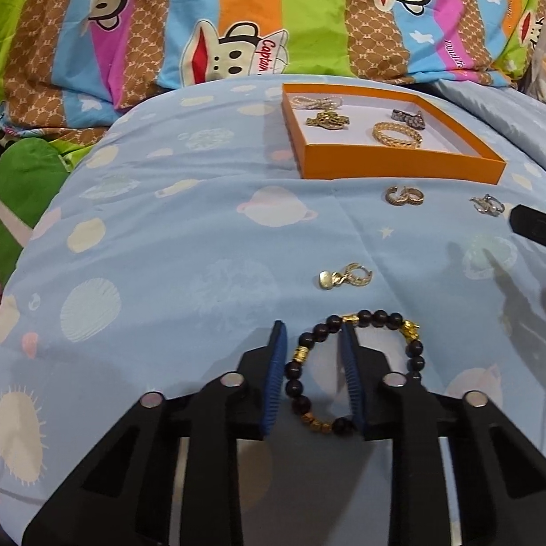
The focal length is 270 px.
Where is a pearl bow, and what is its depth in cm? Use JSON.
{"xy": [313, 101], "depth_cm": 31.4}
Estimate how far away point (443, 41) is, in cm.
48.9
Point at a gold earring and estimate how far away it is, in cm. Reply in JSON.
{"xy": [346, 276], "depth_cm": 14.9}
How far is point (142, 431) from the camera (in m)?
0.05
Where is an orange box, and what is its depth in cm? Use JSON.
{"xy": [401, 164], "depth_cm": 20.1}
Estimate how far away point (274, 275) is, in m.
0.15
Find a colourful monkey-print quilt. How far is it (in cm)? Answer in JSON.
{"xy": [246, 27], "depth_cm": 38.2}
